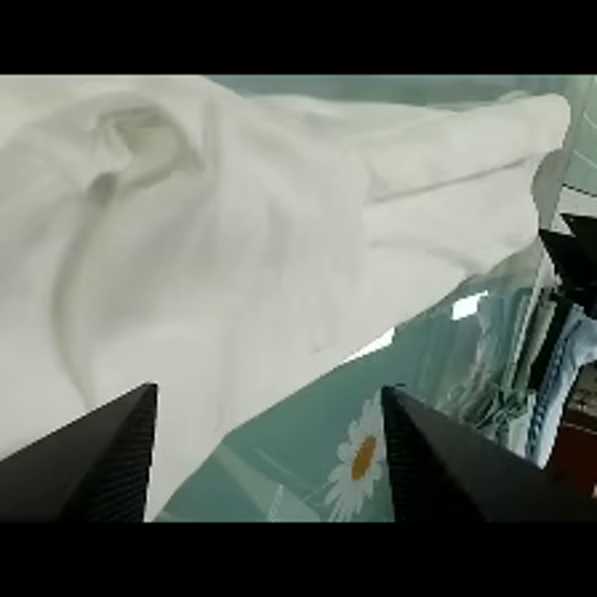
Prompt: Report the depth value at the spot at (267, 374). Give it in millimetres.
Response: Depth: 353 millimetres.

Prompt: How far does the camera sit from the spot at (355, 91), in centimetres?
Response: Estimated at 34.2 centimetres.

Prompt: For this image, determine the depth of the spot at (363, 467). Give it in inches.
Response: The spot at (363, 467) sits about 20.6 inches away.

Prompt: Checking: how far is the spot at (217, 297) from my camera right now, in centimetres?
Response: Somewhere near 29.5 centimetres.

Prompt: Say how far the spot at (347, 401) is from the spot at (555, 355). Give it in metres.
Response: Best guess: 0.633 metres.

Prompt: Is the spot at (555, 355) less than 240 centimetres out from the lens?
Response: Yes

